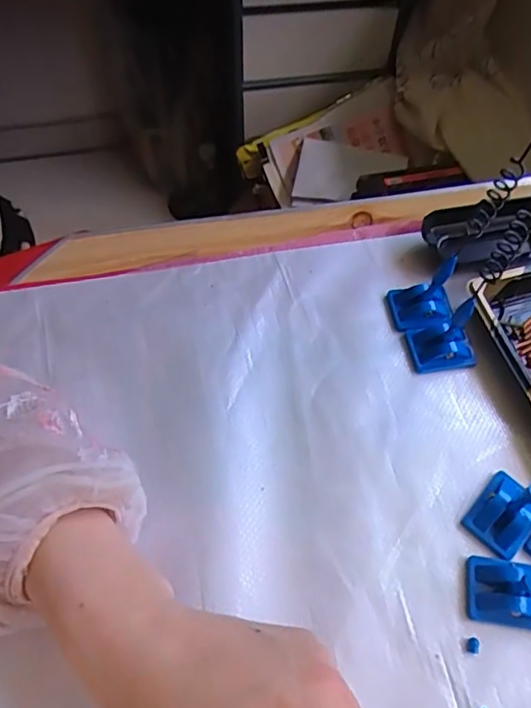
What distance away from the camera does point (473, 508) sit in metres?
0.34

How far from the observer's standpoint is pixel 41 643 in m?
0.29

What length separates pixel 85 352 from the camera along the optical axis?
392 mm

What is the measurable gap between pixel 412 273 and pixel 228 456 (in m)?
0.20

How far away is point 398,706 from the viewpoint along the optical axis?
0.29 m

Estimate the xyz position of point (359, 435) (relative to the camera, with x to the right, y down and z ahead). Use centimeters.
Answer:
(6.1, 5.2, 36.4)

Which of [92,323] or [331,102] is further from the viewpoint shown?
[331,102]

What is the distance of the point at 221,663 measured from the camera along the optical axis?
0.22m

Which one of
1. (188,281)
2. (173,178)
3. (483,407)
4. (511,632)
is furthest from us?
(173,178)

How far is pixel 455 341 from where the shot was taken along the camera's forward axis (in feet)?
1.26

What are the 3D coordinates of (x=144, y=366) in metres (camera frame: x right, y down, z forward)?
(-0.079, 0.008, 0.385)

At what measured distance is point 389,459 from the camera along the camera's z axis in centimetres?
35.5

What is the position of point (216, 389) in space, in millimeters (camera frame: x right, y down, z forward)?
(-31, 23, 373)

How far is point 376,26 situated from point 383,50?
0.07m

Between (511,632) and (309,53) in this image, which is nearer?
(511,632)

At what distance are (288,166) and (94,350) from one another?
890mm

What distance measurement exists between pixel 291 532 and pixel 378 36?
1.15 metres

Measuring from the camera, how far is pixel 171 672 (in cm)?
22.3

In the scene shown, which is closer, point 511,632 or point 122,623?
point 122,623

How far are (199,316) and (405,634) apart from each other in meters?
0.24

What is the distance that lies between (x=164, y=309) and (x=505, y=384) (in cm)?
24.5

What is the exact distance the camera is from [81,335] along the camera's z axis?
0.40 meters

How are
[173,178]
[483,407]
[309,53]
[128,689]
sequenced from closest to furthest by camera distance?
1. [128,689]
2. [483,407]
3. [309,53]
4. [173,178]
